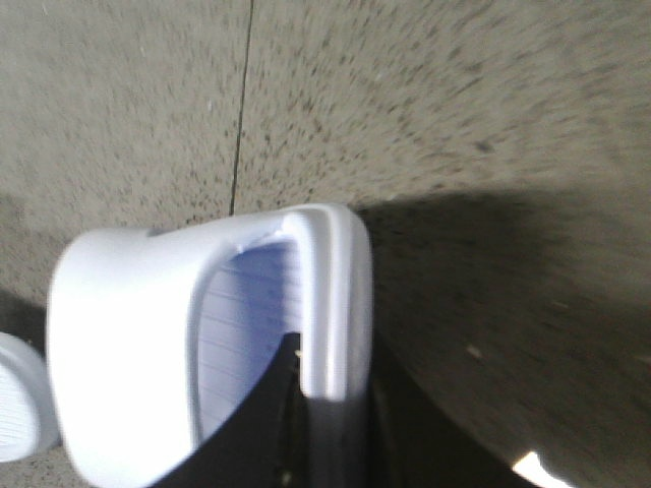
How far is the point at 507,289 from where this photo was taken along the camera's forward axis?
16.5 centimetres

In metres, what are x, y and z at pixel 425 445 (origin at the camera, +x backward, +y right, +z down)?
(-0.069, 0.014, 0.029)

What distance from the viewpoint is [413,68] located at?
201mm

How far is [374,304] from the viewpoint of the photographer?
19.3 cm

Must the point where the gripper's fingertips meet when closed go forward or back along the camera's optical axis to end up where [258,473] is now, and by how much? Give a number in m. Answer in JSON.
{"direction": "back", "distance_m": 0.053}

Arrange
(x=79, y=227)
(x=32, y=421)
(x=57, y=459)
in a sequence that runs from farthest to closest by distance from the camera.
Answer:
(x=79, y=227)
(x=57, y=459)
(x=32, y=421)

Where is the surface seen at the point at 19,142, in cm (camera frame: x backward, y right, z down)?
(-40.8, -24.4, -7.2)

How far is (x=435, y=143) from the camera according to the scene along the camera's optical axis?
0.622 feet

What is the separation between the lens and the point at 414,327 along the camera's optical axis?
182mm

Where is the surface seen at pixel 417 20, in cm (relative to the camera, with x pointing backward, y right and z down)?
(-20.4, 3.8, -8.5)

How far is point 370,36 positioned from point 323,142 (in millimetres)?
49

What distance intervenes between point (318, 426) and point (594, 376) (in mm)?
97

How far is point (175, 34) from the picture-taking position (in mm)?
305

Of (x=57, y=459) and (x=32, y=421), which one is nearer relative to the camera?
(x=32, y=421)

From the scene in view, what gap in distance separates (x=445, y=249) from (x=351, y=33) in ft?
0.36

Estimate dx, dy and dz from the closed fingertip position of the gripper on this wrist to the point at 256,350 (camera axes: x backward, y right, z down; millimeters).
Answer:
(-50, -25, 7)

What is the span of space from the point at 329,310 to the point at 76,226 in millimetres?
291

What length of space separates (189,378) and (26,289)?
280mm

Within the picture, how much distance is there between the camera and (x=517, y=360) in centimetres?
16.0

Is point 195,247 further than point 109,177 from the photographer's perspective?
No

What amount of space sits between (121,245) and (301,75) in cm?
12.0

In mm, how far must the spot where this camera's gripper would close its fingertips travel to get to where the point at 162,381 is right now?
57

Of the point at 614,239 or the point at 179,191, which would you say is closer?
the point at 614,239

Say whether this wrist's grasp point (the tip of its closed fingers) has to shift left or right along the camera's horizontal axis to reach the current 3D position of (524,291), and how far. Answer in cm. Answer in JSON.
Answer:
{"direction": "right", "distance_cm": 6.2}

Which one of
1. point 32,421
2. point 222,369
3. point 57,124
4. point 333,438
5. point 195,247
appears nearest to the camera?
point 333,438

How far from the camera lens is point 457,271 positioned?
0.18 meters

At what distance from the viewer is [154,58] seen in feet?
1.03
